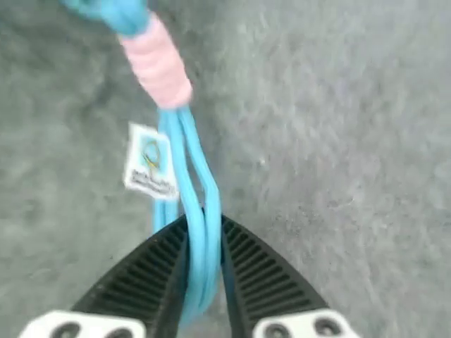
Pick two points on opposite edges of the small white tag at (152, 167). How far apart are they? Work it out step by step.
Real size ≈ 3.3 cm
Endpoints: (149, 195), (157, 131)
Size in pixels = √((157 - 149)² + (195 - 131)²) = 64 px
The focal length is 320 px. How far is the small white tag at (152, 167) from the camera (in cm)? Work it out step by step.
Distance from the camera = focal length × real size / size in pixels = 320 × 3.3 / 64 = 16.5 cm
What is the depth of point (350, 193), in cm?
21.4
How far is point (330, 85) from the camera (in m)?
0.220
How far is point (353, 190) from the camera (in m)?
0.216
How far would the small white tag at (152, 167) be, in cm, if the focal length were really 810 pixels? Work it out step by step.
Distance from the camera = focal length × real size / size in pixels = 810 × 3.3 / 64 = 41.8 cm
